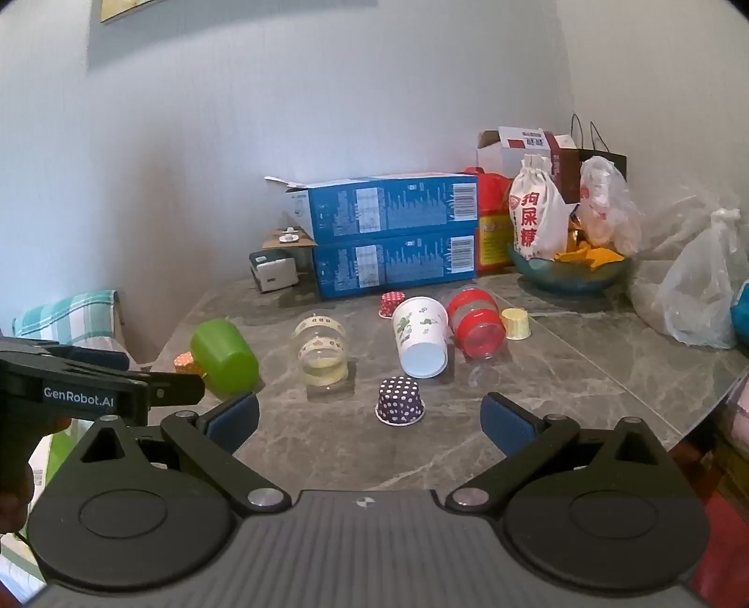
**Question:** If crop_x is updated from the white paper cup at column 420, row 319's center x to the green cup at column 219, row 349's center x, does the crop move toward the left or right?
**Answer:** Left

**Question:** In a left-right flipped copy of this picture, which side would the white paper cup at column 420, row 319 be on relative to the green cup at column 219, row 349, left or right?
**Answer:** Left

